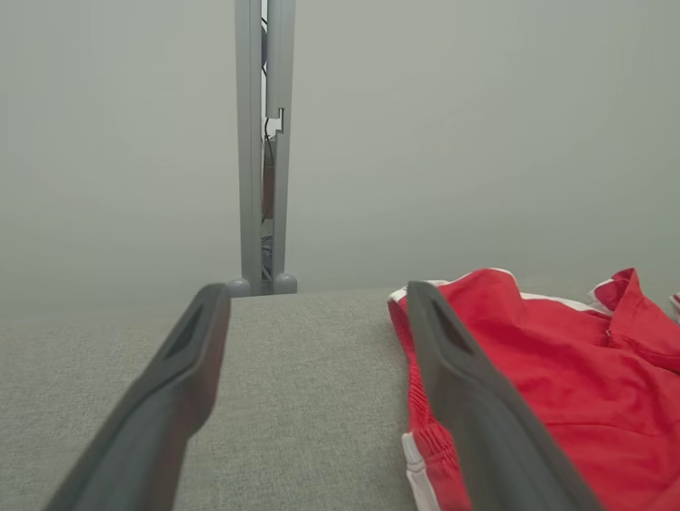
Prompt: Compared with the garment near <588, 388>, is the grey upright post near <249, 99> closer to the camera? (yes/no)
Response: No.

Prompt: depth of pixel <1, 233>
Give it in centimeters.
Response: About 56.2 centimeters.

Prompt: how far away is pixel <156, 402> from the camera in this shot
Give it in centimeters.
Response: About 7.1 centimeters.

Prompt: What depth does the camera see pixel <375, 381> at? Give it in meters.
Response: About 0.303 meters.

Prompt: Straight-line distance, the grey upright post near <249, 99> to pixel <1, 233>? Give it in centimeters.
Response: About 37.3 centimeters.

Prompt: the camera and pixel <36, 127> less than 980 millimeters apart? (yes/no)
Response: Yes.

